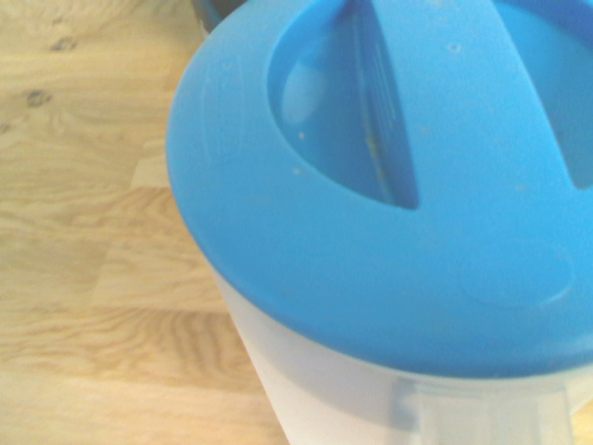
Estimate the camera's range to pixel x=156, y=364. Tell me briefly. Around 36.9 cm.
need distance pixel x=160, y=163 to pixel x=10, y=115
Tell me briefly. Looks like 16.0 cm.
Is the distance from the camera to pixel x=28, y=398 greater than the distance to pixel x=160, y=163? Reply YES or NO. NO
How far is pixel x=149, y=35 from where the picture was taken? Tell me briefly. Depth: 54.3 cm.
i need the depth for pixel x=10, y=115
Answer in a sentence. I'd estimate 50.8 cm.
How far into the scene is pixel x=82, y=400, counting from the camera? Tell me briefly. 36.1 cm, roughly.
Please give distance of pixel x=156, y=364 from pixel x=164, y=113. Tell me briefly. Around 22.4 cm, point to point.
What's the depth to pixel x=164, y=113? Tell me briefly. Close to 48.9 cm.
